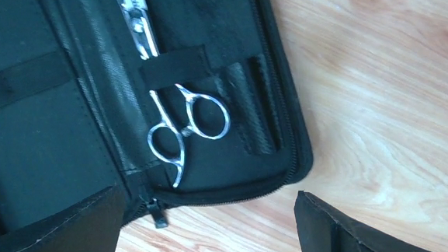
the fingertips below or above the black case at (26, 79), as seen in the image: below
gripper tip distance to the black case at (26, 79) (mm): 134
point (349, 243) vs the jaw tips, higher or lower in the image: lower
